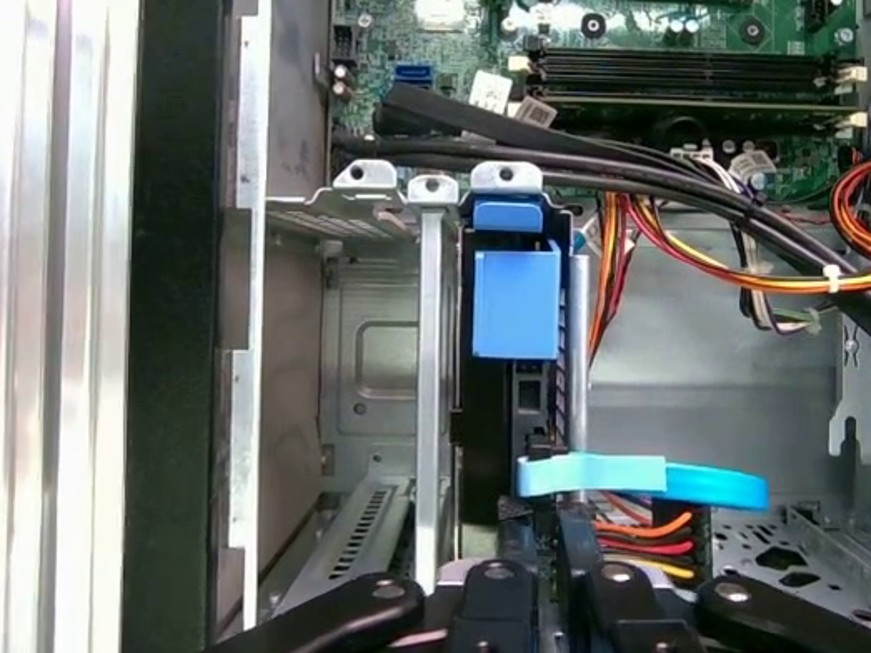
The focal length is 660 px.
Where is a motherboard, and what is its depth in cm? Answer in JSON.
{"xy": [663, 5], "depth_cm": 30.7}
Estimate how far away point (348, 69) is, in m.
0.299
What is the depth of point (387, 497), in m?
0.282
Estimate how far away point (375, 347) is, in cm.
31.2
